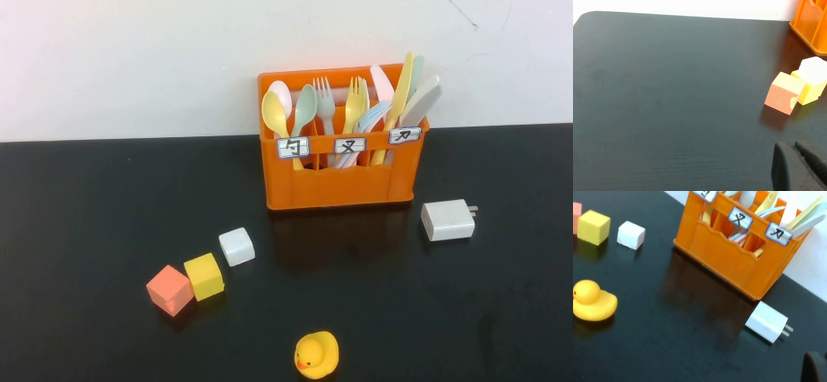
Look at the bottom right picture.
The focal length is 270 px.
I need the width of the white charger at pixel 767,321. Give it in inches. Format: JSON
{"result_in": 2}

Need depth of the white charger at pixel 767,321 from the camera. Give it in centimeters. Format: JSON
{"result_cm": 40}

